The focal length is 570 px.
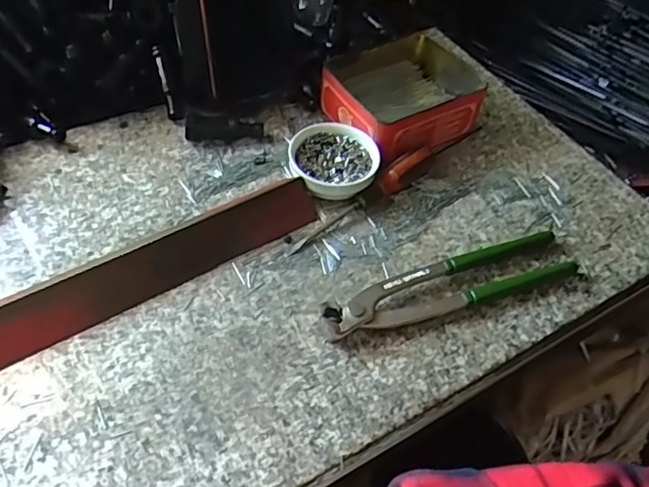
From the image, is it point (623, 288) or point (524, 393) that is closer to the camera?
point (623, 288)

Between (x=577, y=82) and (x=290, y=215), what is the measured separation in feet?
1.19

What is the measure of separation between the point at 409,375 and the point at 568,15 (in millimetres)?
483

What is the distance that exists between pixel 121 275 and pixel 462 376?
0.23 metres

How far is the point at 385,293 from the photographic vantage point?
393 millimetres

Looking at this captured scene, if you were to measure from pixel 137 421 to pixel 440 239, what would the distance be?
0.26 m

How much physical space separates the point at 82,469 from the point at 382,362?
189 mm

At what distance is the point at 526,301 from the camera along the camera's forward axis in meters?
0.41

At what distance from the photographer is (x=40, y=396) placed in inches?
13.37

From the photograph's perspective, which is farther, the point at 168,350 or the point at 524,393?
the point at 524,393

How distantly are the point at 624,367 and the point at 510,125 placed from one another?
465 millimetres

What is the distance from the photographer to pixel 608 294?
1.392 ft

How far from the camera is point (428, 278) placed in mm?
406

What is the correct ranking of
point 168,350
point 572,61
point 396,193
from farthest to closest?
point 572,61 > point 396,193 > point 168,350

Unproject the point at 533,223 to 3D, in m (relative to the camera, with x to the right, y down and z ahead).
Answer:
(0.172, -0.016, 0.466)

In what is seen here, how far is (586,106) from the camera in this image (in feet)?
1.85

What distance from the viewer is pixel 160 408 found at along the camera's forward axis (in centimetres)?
34.2

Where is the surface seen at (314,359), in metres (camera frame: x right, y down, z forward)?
(-0.006, 0.076, 0.370)

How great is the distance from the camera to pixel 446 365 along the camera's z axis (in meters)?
0.38

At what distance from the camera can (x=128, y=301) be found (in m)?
0.38

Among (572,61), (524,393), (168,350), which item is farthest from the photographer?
(524,393)

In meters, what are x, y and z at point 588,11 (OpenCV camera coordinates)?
(0.290, -0.254, 0.621)

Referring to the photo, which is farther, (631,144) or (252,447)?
(631,144)
